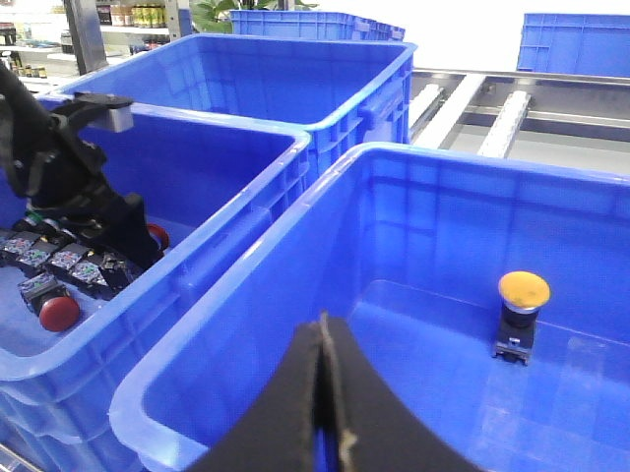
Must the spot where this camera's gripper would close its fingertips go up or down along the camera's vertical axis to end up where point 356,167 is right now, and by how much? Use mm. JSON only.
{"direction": "up", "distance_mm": 83}

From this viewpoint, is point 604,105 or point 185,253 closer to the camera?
point 185,253

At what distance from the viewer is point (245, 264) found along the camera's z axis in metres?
0.314

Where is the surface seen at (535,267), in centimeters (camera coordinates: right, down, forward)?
(19.7, 3.8, 42.9)

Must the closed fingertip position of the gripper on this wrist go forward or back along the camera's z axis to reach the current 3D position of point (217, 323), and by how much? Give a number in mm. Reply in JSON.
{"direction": "forward", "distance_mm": 169}

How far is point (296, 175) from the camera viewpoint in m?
0.459

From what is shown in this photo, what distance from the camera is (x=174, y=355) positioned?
0.256m

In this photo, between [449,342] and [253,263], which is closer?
[253,263]

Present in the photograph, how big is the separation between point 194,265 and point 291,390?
0.898 ft

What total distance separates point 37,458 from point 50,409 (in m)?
0.108

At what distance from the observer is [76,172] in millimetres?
402

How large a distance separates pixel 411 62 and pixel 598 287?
41.0cm

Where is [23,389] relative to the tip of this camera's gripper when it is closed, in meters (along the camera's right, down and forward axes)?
(-0.161, 0.059, 0.152)

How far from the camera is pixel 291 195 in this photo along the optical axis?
45.4cm

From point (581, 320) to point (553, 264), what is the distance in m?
0.064

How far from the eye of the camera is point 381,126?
62.5 centimetres

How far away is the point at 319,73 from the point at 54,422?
0.637m

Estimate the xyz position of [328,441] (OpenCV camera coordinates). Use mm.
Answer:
(3, 42, 96)

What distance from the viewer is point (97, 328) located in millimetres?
279

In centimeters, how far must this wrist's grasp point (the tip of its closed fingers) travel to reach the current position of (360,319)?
37.4

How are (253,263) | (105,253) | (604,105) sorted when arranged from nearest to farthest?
(253,263)
(105,253)
(604,105)

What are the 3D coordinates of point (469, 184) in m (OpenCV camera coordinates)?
(0.134, -0.034, 0.415)

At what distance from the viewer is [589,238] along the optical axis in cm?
39.1

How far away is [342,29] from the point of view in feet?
4.849

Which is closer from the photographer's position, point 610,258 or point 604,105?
point 610,258

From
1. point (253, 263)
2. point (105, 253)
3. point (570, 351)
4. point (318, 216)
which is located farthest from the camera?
point (105, 253)

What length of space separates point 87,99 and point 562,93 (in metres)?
0.888
